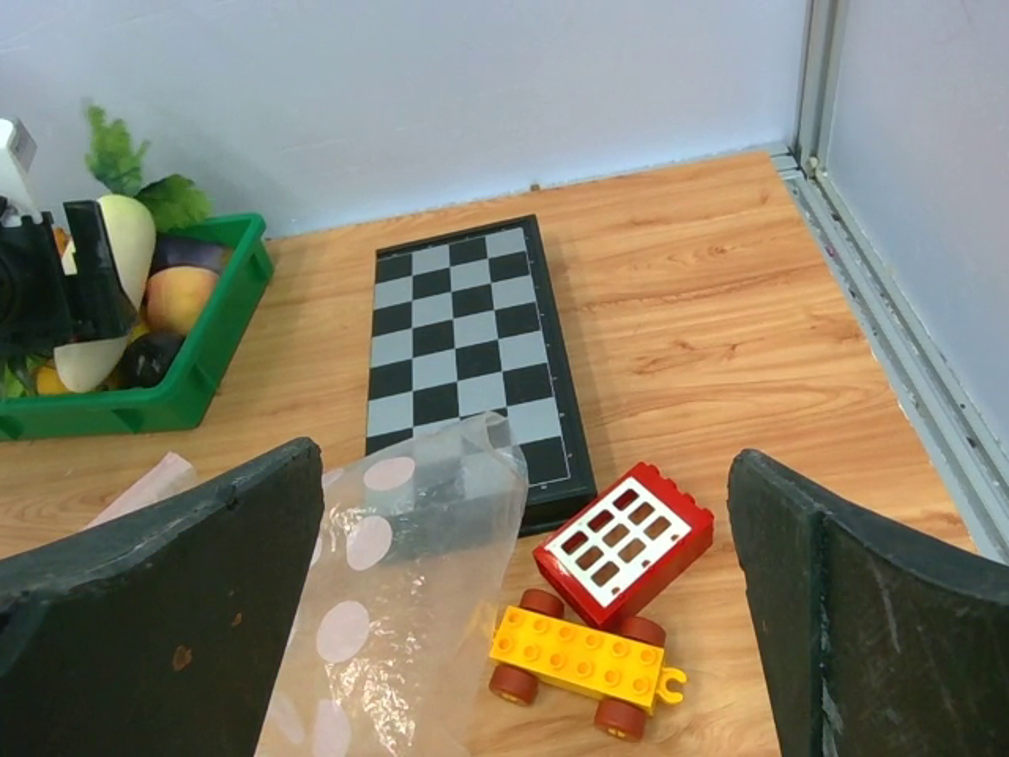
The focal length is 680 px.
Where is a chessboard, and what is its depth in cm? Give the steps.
Location: (465, 324)
Edge pixels: (368, 410), (568, 366)
Apparent size = sqrt((568 - 368)^2 + (410 - 366)^2) = 205 px
Real size ≈ 15.7 cm
Distance from the camera = focal length * real size / apparent size = 680 * 15.7 / 205 = 52.1 cm
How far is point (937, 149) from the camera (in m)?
0.52
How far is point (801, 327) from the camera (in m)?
0.55
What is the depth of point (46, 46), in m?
0.62
